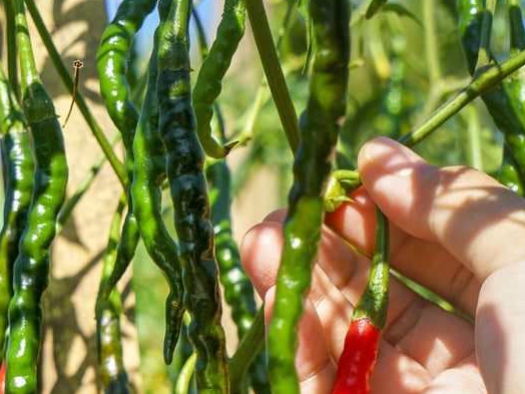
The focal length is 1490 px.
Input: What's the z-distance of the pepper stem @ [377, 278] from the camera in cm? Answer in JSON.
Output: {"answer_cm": 41.9}
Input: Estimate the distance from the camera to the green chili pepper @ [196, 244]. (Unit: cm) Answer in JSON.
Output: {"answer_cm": 37.8}
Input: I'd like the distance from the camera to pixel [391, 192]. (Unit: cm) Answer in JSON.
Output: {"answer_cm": 42.5}
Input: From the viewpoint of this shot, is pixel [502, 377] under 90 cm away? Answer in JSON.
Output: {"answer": true}
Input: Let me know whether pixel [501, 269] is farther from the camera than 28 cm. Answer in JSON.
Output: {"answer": true}
